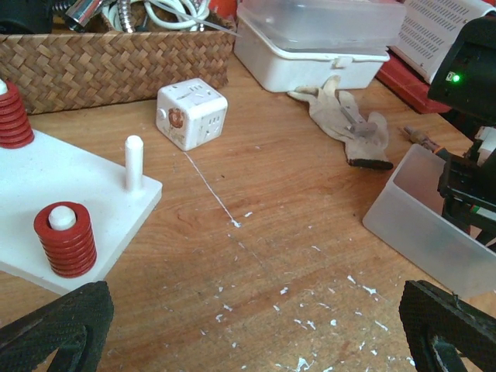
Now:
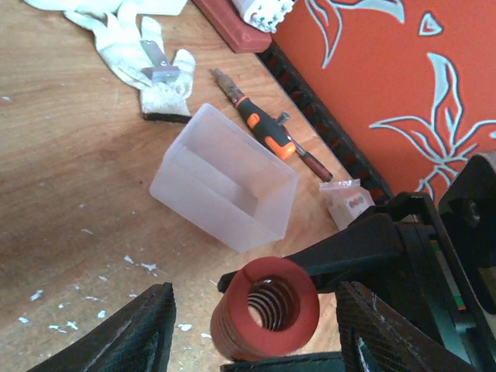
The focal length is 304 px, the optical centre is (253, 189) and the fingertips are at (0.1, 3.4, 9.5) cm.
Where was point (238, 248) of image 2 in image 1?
[460, 291]
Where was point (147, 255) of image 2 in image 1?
[367, 279]
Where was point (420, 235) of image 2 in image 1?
out of view
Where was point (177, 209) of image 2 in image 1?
[390, 242]
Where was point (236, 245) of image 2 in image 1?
[459, 287]
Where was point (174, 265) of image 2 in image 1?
[393, 295]
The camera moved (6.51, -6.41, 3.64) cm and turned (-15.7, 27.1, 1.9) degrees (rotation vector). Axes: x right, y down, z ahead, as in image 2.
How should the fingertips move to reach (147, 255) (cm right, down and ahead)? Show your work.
Match in image 1: (367, 279)
Lens distortion: small
With the camera's turn undone = (367, 279) rotated by (15.7, -27.1, -1.9) degrees = (217, 188)
Disparity in x = 217 − 147 = 70 px
Pixels from centre = 217 − 253 = -36 px
Depth = (focal length × move right − pixels from centre × move ahead) / disparity = (304 × 6.51 − (-36) × 3.64) / 70 = (1979.04 − (-131.04)) / 70 = 2110.08 / 70 = 30.1 cm
Right of the camera = (x − centre x) × depth / focal length = (147 − 253) × 30.1 / 304 = -10.5 cm
Down from the camera = (y − centre y) × depth / focal length = (255 − 189) × 30.1 / 304 = 6.5 cm
From the fingertips = (right, down, depth) − fingertips = (-10.5, 6.5, 30.1) − (0.1, 3.4, 9.5) = (-10.6, 3.1, 20.6) cm
Between the fingers? no
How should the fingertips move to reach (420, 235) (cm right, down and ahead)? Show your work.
Match in image 1: out of view, so can't triangulate
Estimated depth ≈ 13.2 cm
Right of the camera = (x − centre x) × depth / focal length = (420 − 253) × 13.2 / 304 = 7.3 cm
Down from the camera = (y − centre y) × depth / focal length = (235 − 189) × 13.2 / 304 = 2.0 cm
From the fingertips = (right, down, depth) − fingertips = (7.3, 2.0, 13.2) − (0.1, 3.4, 9.5) = (7.2, -1.4, 3.7) cm
Between the fingers? no
